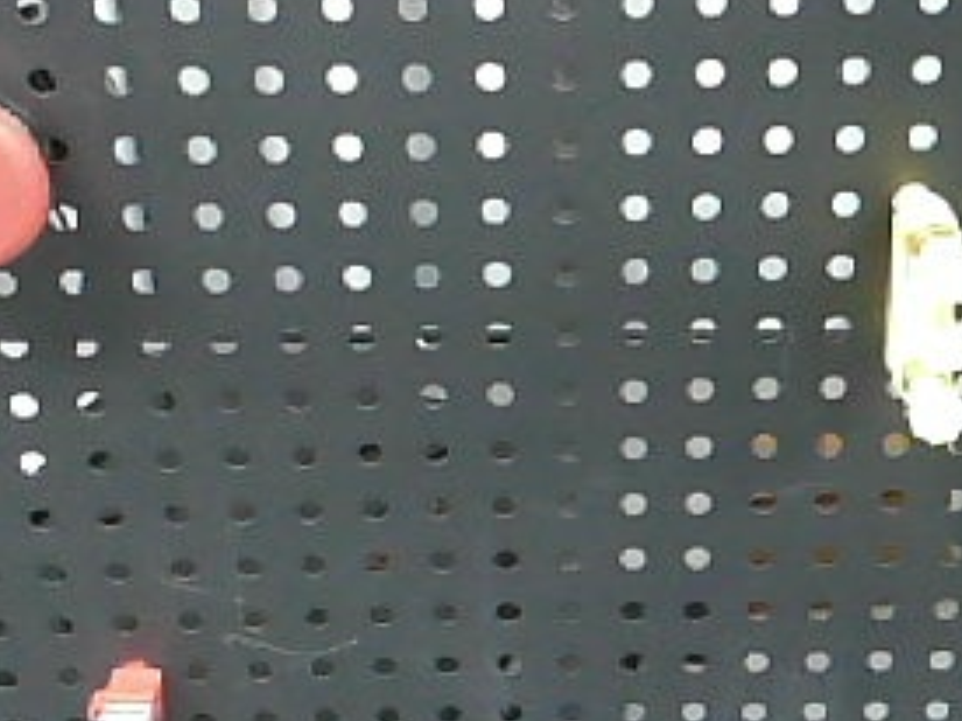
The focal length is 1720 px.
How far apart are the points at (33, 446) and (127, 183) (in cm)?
7.3
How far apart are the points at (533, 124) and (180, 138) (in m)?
0.08
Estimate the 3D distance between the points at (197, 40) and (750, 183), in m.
0.12
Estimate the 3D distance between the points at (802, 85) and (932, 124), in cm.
3.0
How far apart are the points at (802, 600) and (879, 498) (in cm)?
3.4
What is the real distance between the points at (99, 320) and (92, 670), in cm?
10.0
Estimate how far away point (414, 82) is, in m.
0.37
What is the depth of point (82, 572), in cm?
42.2
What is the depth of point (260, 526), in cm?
41.9
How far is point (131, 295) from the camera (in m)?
0.39
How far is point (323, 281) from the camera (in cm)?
39.1
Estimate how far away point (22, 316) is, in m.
0.39
